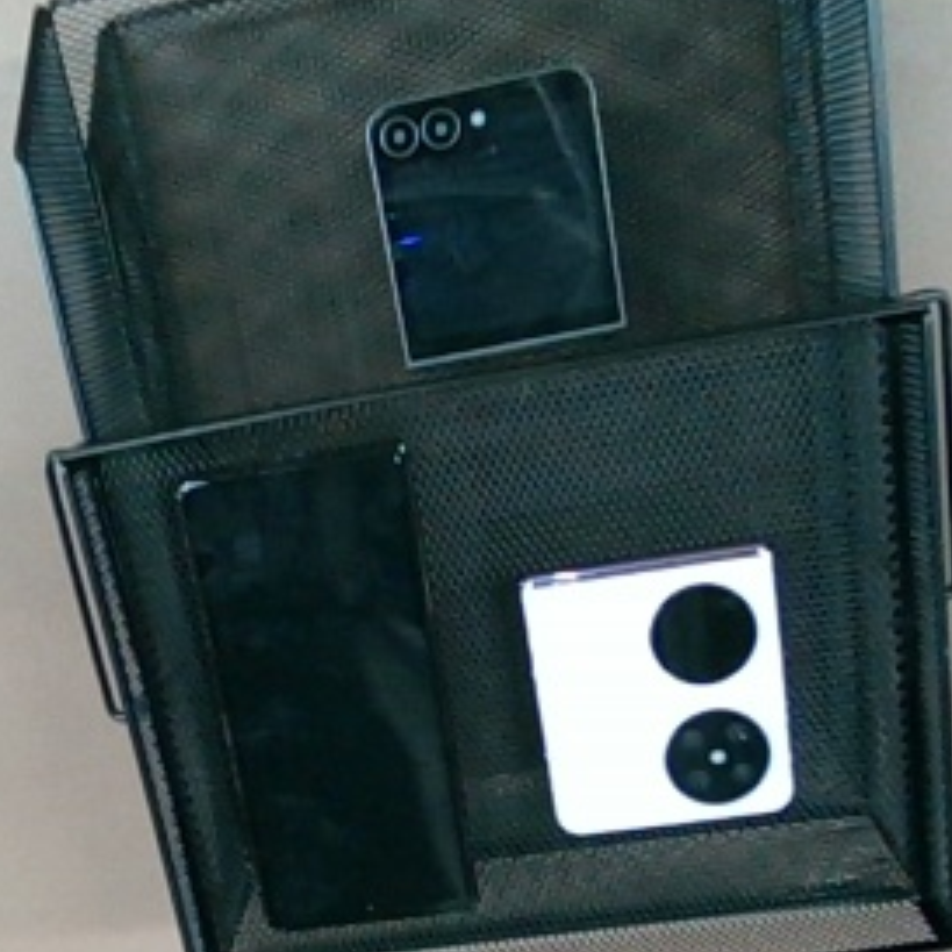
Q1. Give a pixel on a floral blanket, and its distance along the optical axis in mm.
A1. I'd need a view that shows the floral blanket, and this one doesn't.

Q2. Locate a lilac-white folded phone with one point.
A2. (657, 692)

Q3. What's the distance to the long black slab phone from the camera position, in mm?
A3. Its depth is about 438 millimetres.

